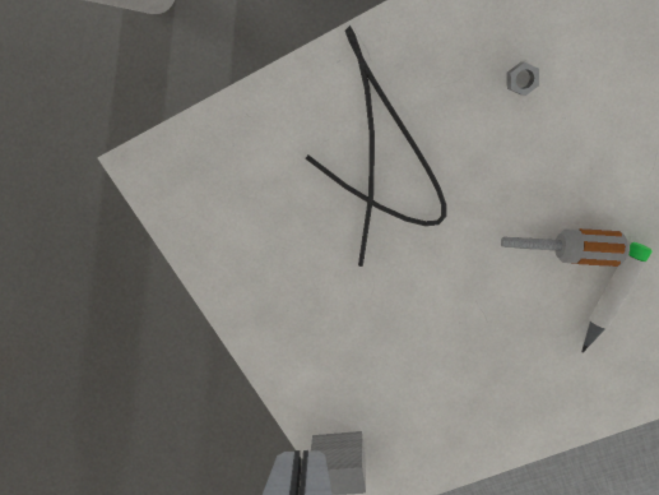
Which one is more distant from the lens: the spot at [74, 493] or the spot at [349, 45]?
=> spot at [74, 493]
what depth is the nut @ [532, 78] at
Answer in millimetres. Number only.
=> 276
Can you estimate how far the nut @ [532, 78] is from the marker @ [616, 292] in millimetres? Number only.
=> 152
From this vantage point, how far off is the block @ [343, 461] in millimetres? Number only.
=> 356
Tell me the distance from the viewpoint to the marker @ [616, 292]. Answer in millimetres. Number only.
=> 314
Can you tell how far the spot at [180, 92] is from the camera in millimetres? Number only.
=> 960
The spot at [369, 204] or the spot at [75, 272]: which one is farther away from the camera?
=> spot at [75, 272]
